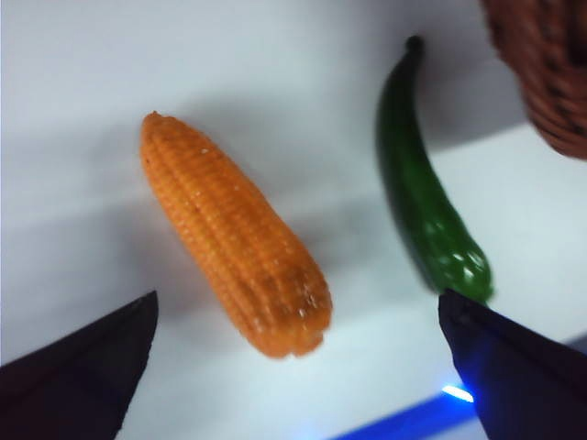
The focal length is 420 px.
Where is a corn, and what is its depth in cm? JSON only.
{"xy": [268, 283], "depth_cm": 17.8}
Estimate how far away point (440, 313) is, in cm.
11.1
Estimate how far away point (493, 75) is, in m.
0.281
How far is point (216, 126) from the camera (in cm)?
24.5
